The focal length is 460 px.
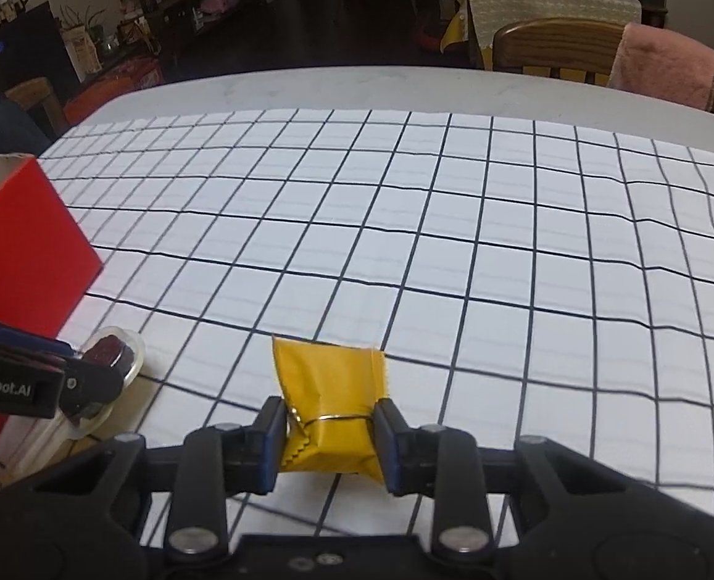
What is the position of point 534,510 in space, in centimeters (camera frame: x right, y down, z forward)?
(3.2, 3.8, 7.0)

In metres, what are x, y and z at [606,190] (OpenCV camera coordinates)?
(0.189, -0.075, 0.305)

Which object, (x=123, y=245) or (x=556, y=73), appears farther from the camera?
(x=556, y=73)

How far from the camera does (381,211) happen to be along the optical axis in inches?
12.42

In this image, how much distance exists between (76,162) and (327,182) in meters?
0.335

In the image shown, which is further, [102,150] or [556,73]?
[556,73]

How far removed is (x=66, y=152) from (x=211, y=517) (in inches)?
23.14

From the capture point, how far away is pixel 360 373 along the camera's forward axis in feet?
0.466

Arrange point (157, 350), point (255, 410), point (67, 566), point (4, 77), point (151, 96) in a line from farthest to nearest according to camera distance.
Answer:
1. point (4, 77)
2. point (151, 96)
3. point (157, 350)
4. point (255, 410)
5. point (67, 566)

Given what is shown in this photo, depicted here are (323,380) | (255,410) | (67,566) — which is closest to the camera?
(67,566)

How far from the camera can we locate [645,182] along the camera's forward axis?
0.307 metres

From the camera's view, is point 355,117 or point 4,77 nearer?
point 355,117

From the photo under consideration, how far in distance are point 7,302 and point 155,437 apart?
0.137 m

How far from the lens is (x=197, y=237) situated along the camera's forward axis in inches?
12.72

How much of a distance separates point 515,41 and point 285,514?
61.6 centimetres

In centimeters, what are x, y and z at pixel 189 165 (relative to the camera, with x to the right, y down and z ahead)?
(-15.4, -11.7, 39.6)

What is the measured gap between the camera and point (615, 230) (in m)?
0.278

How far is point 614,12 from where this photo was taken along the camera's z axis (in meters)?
1.290

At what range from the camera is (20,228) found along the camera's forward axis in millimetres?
235

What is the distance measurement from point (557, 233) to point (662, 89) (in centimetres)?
43.5

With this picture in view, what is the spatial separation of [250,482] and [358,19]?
3449 mm

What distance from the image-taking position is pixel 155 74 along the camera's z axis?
2163 millimetres

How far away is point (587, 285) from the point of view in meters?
0.251
